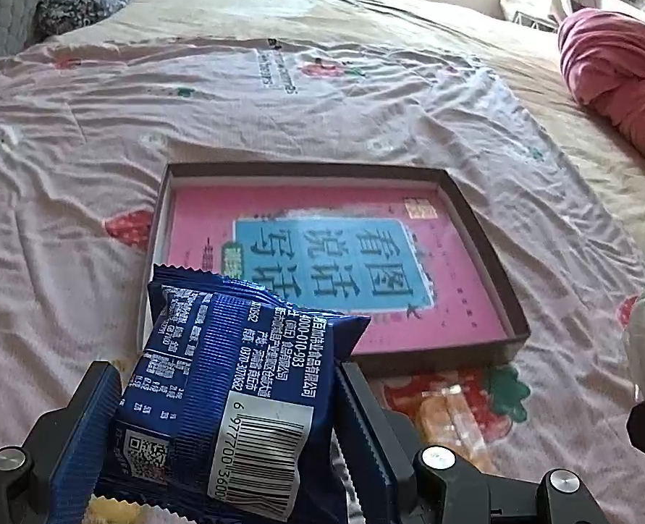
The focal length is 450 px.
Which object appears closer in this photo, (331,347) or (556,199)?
(331,347)

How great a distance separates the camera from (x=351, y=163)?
469 mm

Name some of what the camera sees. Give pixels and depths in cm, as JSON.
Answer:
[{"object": "blue snack packet", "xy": [236, 396], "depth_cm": 10.6}, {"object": "pink book", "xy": [308, 244], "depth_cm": 41.2}, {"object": "shallow dark box", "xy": [428, 260], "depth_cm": 42.0}]

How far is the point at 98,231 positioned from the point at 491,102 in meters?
0.660

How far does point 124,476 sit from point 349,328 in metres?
0.074

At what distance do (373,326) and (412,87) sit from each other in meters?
0.499

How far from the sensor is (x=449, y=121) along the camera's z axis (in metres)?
0.627

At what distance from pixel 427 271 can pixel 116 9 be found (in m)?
1.124

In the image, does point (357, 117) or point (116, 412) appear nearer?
point (116, 412)

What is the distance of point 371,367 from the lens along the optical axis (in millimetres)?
316

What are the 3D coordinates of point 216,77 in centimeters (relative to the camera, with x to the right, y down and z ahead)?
(-15.6, -28.8, 63.9)

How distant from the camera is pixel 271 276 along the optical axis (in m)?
0.379

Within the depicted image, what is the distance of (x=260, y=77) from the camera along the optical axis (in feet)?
2.159

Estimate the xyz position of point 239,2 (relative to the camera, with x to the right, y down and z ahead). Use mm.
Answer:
(-208, -748, 1119)

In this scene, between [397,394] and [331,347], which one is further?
[397,394]

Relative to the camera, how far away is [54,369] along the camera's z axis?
27.7 centimetres

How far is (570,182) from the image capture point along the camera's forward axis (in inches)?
22.69

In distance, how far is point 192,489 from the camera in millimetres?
96
